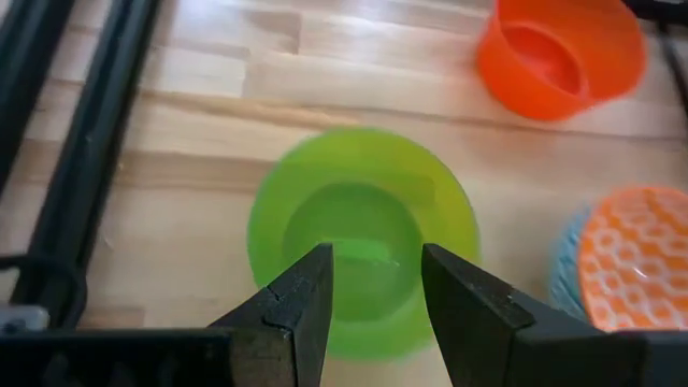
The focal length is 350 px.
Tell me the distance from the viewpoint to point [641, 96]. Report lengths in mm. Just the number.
299
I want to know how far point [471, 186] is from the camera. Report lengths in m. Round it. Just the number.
0.25
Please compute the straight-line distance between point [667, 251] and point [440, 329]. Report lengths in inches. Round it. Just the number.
8
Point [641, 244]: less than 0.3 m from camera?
Yes.
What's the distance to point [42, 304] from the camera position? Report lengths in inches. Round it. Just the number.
7
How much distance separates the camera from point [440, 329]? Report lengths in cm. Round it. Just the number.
9
